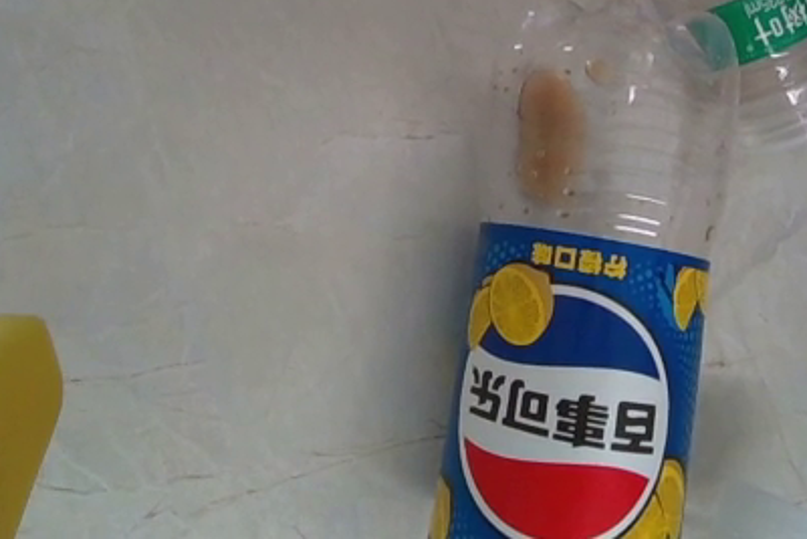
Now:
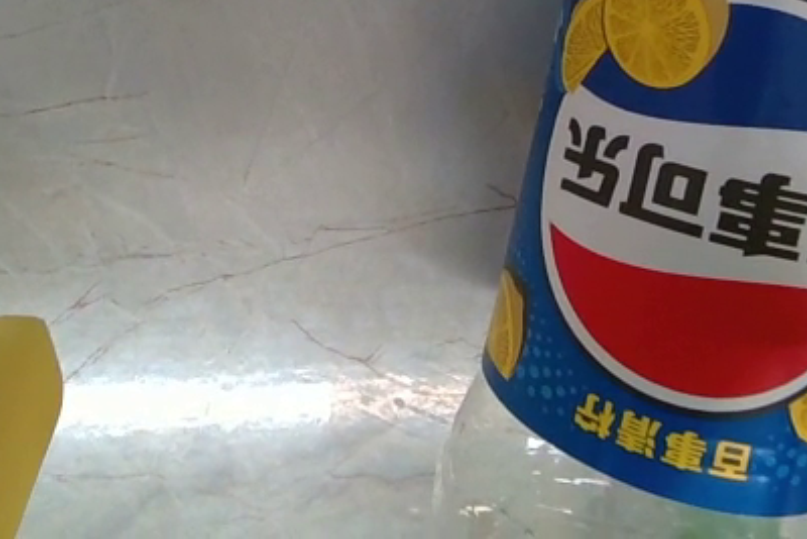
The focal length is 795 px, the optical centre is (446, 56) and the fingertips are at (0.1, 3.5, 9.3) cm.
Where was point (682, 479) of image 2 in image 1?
out of view
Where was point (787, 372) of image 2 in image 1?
[606, 523]
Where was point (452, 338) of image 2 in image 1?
[406, 537]
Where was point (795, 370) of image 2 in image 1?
[611, 521]
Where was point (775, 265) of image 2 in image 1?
[592, 452]
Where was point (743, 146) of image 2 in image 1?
[567, 378]
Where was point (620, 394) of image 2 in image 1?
out of view
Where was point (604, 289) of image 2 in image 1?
[495, 476]
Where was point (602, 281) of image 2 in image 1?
[493, 470]
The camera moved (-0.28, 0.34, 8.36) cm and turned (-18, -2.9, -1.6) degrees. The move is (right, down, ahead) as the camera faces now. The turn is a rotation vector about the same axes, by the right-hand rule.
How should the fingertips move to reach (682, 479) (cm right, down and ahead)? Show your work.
Match in image 1: out of view, so can't triangulate
Depth by eye ≈ 9.9 cm
Right of the camera = (x - centre x) · depth / focal length = (682 - 446) · 9.9 / 795 = 2.9 cm
Down from the camera = (y - centre y) · depth / focal length = (479 - 56) · 9.9 / 795 = 5.3 cm
From the fingertips = (right, down, depth) - fingertips = (2.9, 5.3, 9.9) - (0.1, 3.5, 9.3) = (2.8, 1.8, 0.6) cm
Between the fingers? no
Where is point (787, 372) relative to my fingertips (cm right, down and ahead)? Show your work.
Match in image 1: (606, 523)
Lens distortion: small
Without the rotation = (606, 523) rotated by (18, 2.9, 1.6) degrees = (618, 238)
Parallax in x = 618 - 787 = -169 px
Pixels from centre = 618 - 446 = 172 px
Depth = (focal length · move right - pixels from centre · move ahead) / parallax = (795 · (-0.28) - 172 · 8.36) / (-169) = (-222.6 - 1437.92) / (-169) = -1660.52 / (-169) = 9.8 cm
Right of the camera = (x - centre x) · depth / focal length = (787 - 446) · 9.8 / 795 = 4.2 cm
Down from the camera = (y - centre y) · depth / focal length = (372 - 56) · 9.8 / 795 = 3.9 cm
From the fingertips = (right, down, depth) - fingertips = (4.2, 3.9, 9.8) - (0.1, 3.5, 9.3) = (4.1, 0.4, 0.5) cm
Between the fingers? maybe
